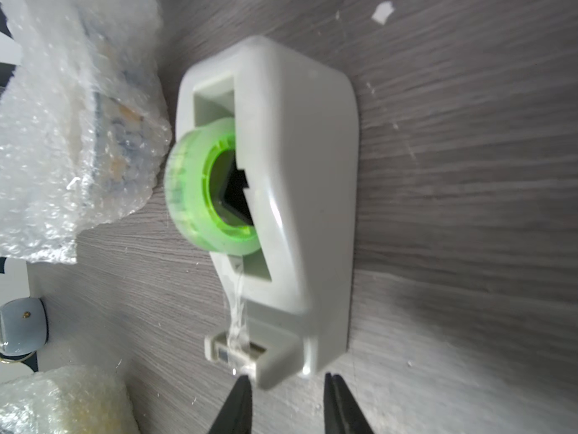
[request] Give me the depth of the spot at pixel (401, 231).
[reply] Close to 10.7 centimetres.
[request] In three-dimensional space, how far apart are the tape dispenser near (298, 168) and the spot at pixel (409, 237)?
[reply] 5.0 centimetres or so.
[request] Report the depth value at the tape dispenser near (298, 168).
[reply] Around 9.1 centimetres.
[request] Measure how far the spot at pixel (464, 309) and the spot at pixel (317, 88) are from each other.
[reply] I'd say 8.7 centimetres.
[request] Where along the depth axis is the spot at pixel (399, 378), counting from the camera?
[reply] It's 11.0 centimetres away.
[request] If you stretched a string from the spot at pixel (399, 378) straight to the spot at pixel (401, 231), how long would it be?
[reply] Roughly 5.5 centimetres in a straight line.
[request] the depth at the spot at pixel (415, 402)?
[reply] Maybe 10.6 centimetres.
